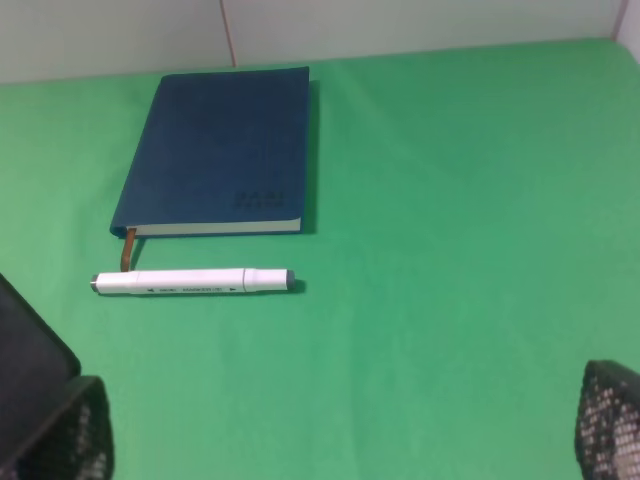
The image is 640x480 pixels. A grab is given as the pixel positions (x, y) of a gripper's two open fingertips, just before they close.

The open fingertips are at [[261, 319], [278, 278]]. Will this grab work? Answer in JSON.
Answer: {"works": false, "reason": "off_balance"}

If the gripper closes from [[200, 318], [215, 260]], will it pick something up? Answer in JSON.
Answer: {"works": true}

